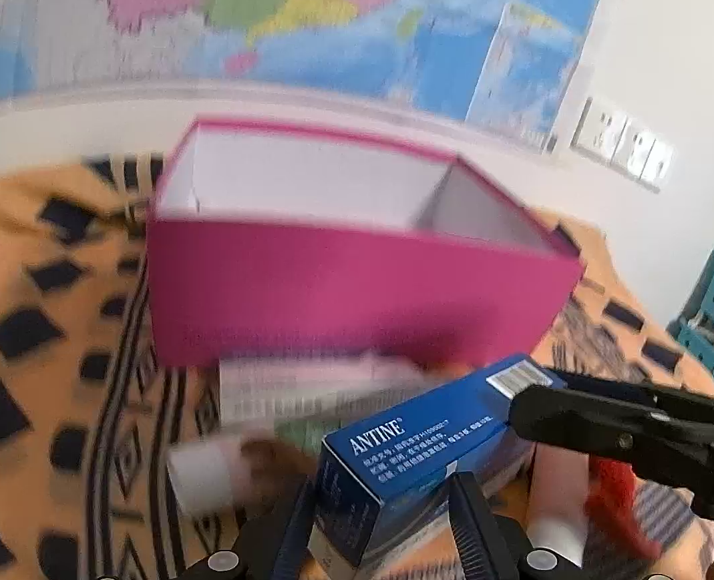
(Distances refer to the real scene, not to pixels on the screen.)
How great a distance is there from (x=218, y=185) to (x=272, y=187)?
58 mm

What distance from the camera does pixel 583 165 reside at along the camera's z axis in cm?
54.3

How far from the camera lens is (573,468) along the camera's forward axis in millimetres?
198

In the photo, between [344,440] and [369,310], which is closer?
[344,440]

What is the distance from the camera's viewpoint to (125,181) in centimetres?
37.9

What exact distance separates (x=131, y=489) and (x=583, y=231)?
650mm

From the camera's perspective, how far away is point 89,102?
0.358 meters

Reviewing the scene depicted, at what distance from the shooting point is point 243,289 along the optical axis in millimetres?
219

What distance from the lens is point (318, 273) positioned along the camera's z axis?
22.5 centimetres

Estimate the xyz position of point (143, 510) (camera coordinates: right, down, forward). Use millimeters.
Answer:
(-105, 98, 156)

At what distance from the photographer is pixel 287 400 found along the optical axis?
193mm

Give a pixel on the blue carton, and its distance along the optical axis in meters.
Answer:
[421,442], 0.110 meters

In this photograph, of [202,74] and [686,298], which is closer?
[202,74]

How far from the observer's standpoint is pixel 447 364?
30.1 cm

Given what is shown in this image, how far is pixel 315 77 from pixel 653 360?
51.0cm

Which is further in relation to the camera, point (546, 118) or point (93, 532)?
point (546, 118)

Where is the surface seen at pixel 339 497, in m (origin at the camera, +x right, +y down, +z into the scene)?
(-0.005, 0.054, 0.097)

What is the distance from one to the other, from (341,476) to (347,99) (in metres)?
0.436
